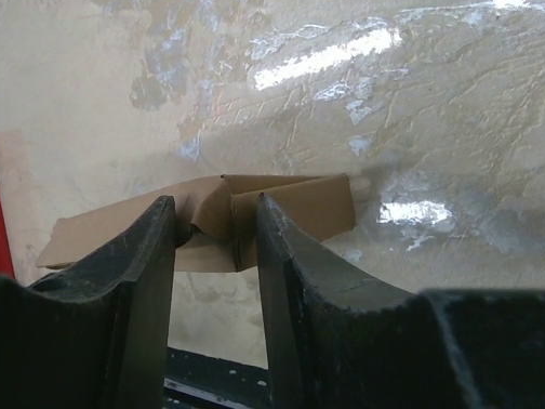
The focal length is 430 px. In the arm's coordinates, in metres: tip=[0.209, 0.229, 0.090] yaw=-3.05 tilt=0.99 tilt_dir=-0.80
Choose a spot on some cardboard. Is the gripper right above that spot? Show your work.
Cardboard: pixel (215, 206)
Going straight down, the gripper lands at: (216, 207)
Gap right in the picture ≈ 0.004 m
Gap up in the picture ≈ 0.002 m
Picture right, in the arm's axes = (cos(yaw), sin(yaw)) = (cos(-3.05), sin(-3.05)) = (-0.996, -0.091)
Picture up, in the arm's axes = (-sin(yaw), cos(yaw)) = (0.091, -0.996)
Move = gap right × picture right + gap up × picture up = 0.004 × (-0.996, -0.091) + 0.002 × (0.091, -0.996) = (-0.004, -0.002) m
Goal = tip + move = (0.209, 0.229) + (-0.004, -0.002) = (0.205, 0.227) m
Distance to move = √((-0.004)² + (-0.002)²) = 0.004 m
Lined up (within 0.02 m)? 0.004 < 0.02, so yes
